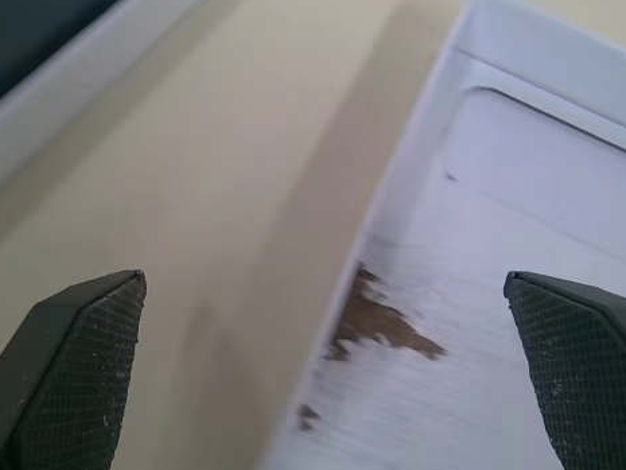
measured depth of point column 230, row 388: 0.118 m
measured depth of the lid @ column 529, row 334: 0.097 m
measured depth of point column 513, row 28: 0.181 m
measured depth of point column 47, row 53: 0.149 m
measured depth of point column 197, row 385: 0.116 m
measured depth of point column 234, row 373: 0.120 m
